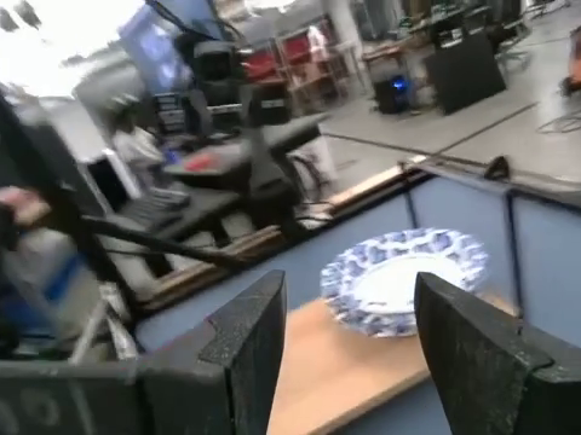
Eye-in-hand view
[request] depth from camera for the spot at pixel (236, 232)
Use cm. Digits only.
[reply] 112.1
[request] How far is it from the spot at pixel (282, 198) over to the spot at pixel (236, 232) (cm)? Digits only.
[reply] 32.4
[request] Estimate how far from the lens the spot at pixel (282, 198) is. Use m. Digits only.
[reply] 0.838
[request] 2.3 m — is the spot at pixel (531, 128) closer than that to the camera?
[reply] No.
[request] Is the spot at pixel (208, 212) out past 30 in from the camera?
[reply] Yes.
